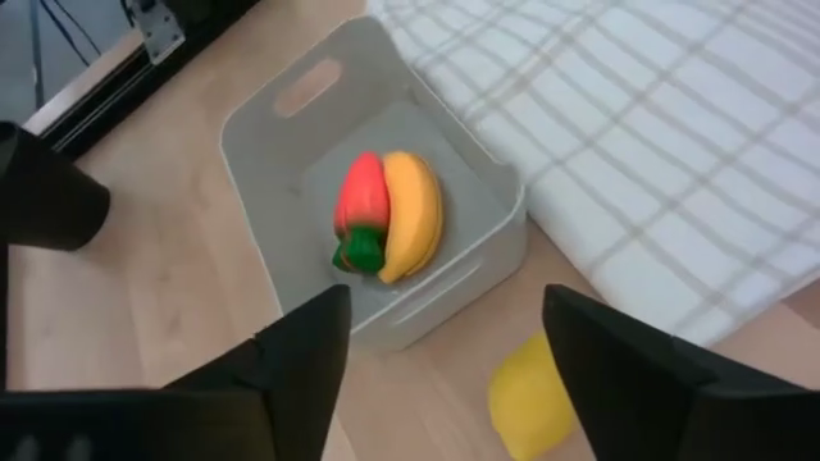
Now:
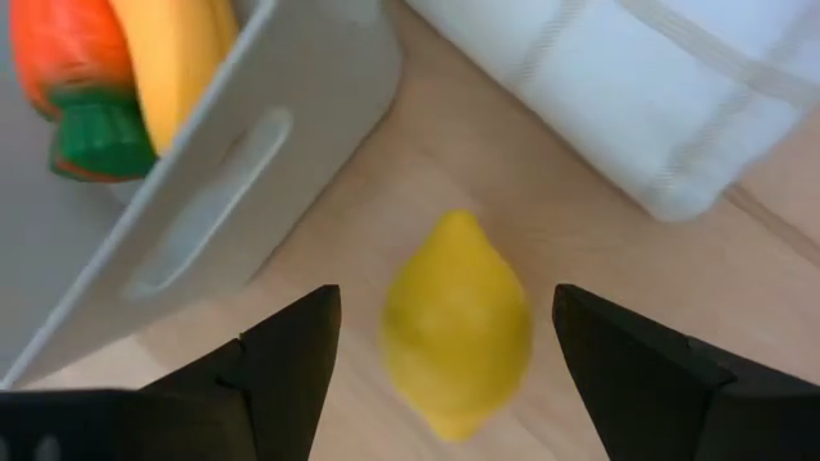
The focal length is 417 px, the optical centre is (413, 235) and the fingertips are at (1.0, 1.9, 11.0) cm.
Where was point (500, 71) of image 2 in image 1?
[580, 265]
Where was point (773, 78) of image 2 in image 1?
[722, 300]
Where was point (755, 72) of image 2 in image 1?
[713, 295]
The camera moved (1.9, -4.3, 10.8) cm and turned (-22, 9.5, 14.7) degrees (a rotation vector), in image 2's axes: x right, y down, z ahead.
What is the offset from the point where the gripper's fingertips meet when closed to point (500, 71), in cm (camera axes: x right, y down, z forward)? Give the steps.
In image 1: (580, 265)
Lens distortion: small
With the camera's turn undone = (580, 265) rotated by (22, -9.5, -14.7) degrees = (493, 68)
Parallax in x = 493 − 500 = -7 px, too small to triangulate
Estimated depth ≈ 12.0 cm
Right of the camera = (x − centre x) × depth / focal length = (500 − 413) × 12.0 / 417 = 2.5 cm
Down from the camera = (y − centre y) × depth / focal length = (71 − 235) × 12.0 / 417 = -4.7 cm
Offset = (right, down, depth) − fingertips = (2.5, -4.7, 12.0) − (1.0, 1.9, 11.0) = (1.5, -6.6, 1.0) cm
Between the fingers? no
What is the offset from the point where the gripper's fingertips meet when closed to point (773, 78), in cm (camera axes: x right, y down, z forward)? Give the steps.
In image 1: (722, 300)
Lens distortion: small
With the camera's turn undone = (722, 300) rotated by (22, -9.5, -14.7) degrees = (623, 72)
Parallax in x = 623 − 773 = -150 px
Pixels from centre = 623 − 413 = 210 px
Depth = (focal length × move right − pixels from centre × move ahead) / parallax = (417 × 1.9 − 210 × 10.8) / (-150) = (792.3 − 2268) / (-150) = -1475.7 / (-150) = 9.8 cm
Right of the camera = (x − centre x) × depth / focal length = (773 − 413) × 9.8 / 417 = 8.5 cm
Down from the camera = (y − centre y) × depth / focal length = (78 − 235) × 9.8 / 417 = -3.7 cm
Offset = (right, down, depth) − fingertips = (8.5, -3.7, 9.8) − (1.0, 1.9, 11.0) = (7.5, -5.6, -1.2) cm
Between the fingers? no
